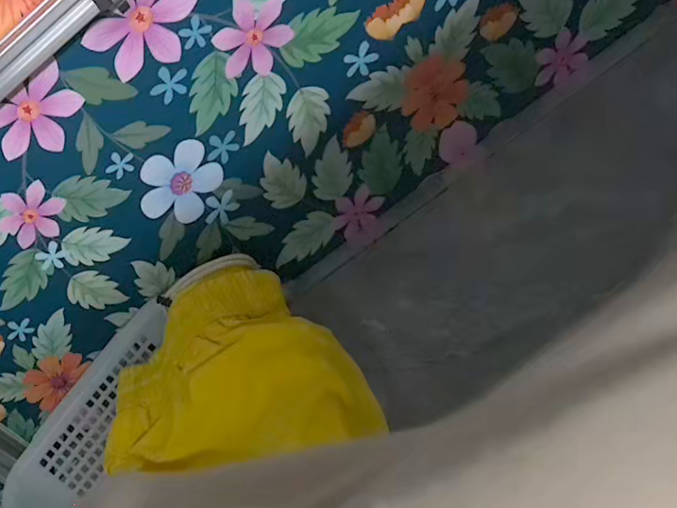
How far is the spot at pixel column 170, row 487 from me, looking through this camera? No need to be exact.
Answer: ~11 cm
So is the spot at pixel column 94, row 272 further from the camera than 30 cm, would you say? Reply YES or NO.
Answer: YES
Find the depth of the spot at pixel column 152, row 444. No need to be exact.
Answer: ~56 cm
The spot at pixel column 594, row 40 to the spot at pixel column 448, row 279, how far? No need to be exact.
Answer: ~29 cm
